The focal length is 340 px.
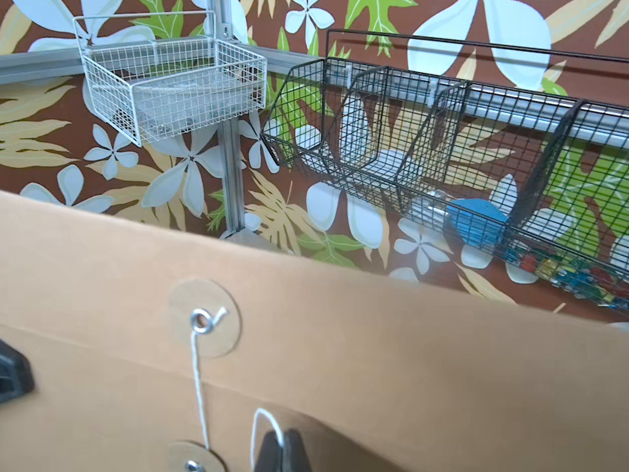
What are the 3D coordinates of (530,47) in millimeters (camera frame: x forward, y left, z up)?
(384, -218, 178)

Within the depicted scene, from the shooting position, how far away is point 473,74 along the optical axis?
1.481ft

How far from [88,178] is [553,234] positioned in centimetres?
74.3

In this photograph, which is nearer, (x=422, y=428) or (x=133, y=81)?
(x=422, y=428)

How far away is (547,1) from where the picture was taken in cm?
38.7

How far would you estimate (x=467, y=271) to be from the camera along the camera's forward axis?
0.562 meters

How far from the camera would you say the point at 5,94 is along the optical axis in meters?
0.466

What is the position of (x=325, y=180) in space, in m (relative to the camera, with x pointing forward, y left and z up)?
(0.675, -0.017, 0.098)

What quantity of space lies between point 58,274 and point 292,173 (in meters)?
0.647

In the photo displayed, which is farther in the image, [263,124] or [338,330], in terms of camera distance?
[263,124]

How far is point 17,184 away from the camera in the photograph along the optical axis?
512 mm

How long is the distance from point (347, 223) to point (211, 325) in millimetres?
597

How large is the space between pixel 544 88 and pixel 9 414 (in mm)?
525

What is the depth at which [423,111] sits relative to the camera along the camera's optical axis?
1.654ft

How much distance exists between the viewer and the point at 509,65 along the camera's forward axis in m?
0.425

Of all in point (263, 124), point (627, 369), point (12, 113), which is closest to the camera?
point (627, 369)

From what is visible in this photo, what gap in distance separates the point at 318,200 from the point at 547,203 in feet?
1.258

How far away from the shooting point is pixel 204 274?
0.299 feet

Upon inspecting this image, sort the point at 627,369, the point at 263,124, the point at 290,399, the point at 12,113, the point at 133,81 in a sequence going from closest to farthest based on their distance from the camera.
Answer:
1. the point at 627,369
2. the point at 290,399
3. the point at 12,113
4. the point at 133,81
5. the point at 263,124

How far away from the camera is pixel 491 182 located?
48.7 centimetres

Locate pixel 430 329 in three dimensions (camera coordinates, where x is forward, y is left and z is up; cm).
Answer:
(8.4, -2.7, -2.1)

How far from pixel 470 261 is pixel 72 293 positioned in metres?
0.551

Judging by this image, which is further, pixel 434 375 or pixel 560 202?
pixel 560 202
